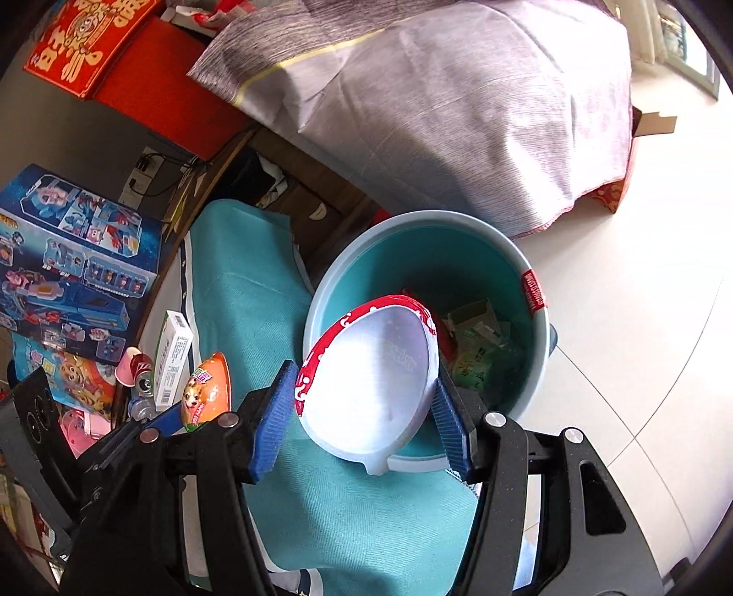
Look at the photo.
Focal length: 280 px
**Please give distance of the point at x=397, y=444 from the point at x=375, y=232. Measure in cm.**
~21.6 centimetres

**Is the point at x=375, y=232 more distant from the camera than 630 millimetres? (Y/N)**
N

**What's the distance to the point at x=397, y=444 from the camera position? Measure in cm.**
Estimated at 10.4 centimetres.

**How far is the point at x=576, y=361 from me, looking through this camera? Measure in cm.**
About 45.3 centimetres.

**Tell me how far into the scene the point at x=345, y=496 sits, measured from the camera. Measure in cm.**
19.8 centimetres.

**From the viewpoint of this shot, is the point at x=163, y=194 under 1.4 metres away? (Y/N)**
Y

